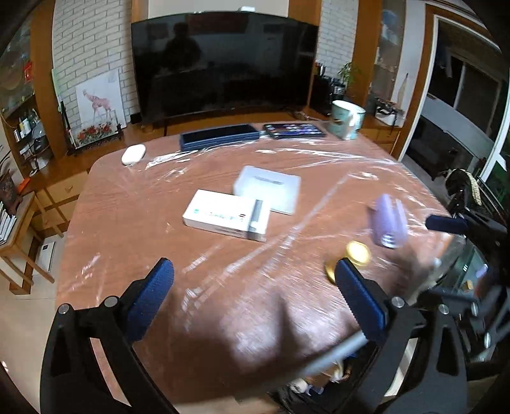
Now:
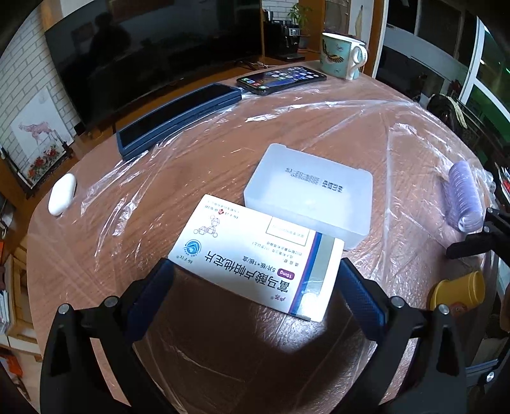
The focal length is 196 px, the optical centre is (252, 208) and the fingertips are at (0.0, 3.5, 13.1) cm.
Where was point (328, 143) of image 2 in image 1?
[295, 171]
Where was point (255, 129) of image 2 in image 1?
[259, 156]
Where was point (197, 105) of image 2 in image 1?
[231, 135]
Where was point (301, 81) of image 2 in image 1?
[305, 135]
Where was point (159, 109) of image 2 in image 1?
[209, 129]
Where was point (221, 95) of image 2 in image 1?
[247, 132]
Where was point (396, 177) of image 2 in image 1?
[335, 198]
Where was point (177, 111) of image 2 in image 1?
[218, 134]
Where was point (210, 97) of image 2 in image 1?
[240, 132]
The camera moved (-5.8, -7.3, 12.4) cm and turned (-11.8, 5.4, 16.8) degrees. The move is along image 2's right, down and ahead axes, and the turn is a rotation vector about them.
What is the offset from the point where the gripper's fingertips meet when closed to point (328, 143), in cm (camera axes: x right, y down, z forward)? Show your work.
Match in image 1: (295, 171)
Lens distortion: too large to triangulate
Depth by eye: about 17.2 cm
Right of the camera: about 7.3 cm
Down from the camera: about -6.3 cm
From the fingertips = (right, down, depth) - fingertips = (7.3, -6.3, 17.2) - (0.0, 3.5, 13.1) = (7.3, -9.8, 4.1) cm
Between the fingers? no
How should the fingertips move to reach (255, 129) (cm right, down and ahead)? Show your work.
Match in image 1: (259, 156)
Lens distortion: small
Corrected for the turn = (259, 156) rotated by (11.8, -5.4, -16.8) degrees = (218, 113)
Parallax in x = 218 - 255 = -37 px
Pixels from centre = 218 - 252 = -34 px
Depth = (focal length * move right - pixels from centre * move ahead) / parallax = (196 * (-5.8) - (-34) * 12.4) / (-37) = (-1136.8 - (-421.6)) / (-37) = -715.2 / (-37) = 19.3 cm
Right of the camera: about 0.2 cm
Down from the camera: about -8.3 cm
From the fingertips = (right, down, depth) - fingertips = (0.2, -8.3, 19.3) - (0.0, 3.5, 13.1) = (0.2, -11.8, 6.2) cm
Between the fingers? no
